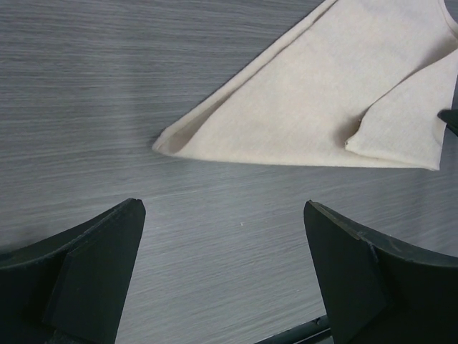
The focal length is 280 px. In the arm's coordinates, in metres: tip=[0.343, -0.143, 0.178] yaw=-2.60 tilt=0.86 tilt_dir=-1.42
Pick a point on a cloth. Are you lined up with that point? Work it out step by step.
Cloth: at (351, 89)
Where the gripper would land if it went straight down: (162, 176)
Offset right in the picture ≈ 0.259 m
Offset up in the picture ≈ 0.109 m
Picture right, in the arm's axes = (cos(yaw), sin(yaw)) = (cos(-2.60), sin(-2.60)) = (-0.857, -0.516)
Picture up, in the arm's axes = (-sin(yaw), cos(yaw)) = (0.516, -0.857)
Move = offset right × picture right + offset up × picture up = 0.259 × (-0.857, -0.516) + 0.109 × (0.516, -0.857) = (-0.166, -0.227) m
New position = tip + move = (0.343, -0.143) + (-0.166, -0.227) = (0.177, -0.370) m
Distance to move = √((-0.166)² + (-0.227)²) = 0.281 m
Lined up (within 0.02 m)? 0.281 ≥ 0.02, so no
